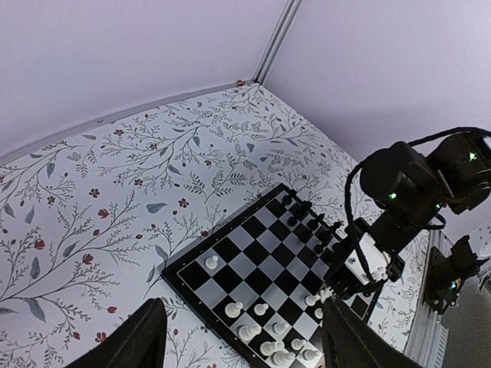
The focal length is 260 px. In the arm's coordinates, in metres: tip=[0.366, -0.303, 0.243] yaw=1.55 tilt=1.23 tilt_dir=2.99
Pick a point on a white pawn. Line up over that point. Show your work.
White pawn: pixel (232, 308)
Where the gripper would land: (172, 354)
Error right in the image ~ 0.063 m
Error up in the image ~ 0.061 m
Image right, in the arm's axes = (cos(yaw), sin(yaw)) = (cos(1.55), sin(1.55)) = (0.021, 1.000)
Image up, in the arm's axes = (-sin(yaw), cos(yaw)) = (-1.000, 0.021)
Move = error right * image right + error up * image up = 0.063 * (0.021, 1.000) + 0.061 * (-1.000, 0.021) = (-0.060, 0.064) m
New position = tip + move = (0.366, -0.303) + (-0.060, 0.064) = (0.306, -0.239) m
Length of the move = sqrt((-0.060)**2 + 0.064**2) = 0.088 m
Lined up before moving (within 0.02 m)? 0.088 >= 0.02, so no
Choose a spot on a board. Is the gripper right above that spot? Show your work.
Board: pixel (266, 266)
Where the gripper would land: (172, 354)
Error right in the image ~ 0.117 m
Error up in the image ~ 0.134 m
Image right, in the arm's axes = (cos(yaw), sin(yaw)) = (cos(1.55), sin(1.55)) = (0.021, 1.000)
Image up, in the arm's axes = (-sin(yaw), cos(yaw)) = (-1.000, 0.021)
Move = error right * image right + error up * image up = 0.117 * (0.021, 1.000) + 0.134 * (-1.000, 0.021) = (-0.132, 0.120) m
New position = tip + move = (0.366, -0.303) + (-0.132, 0.120) = (0.234, -0.183) m
Length of the move = sqrt((-0.132)**2 + 0.120**2) = 0.178 m
Lined up (within 0.02 m)? 0.178 >= 0.02, so no
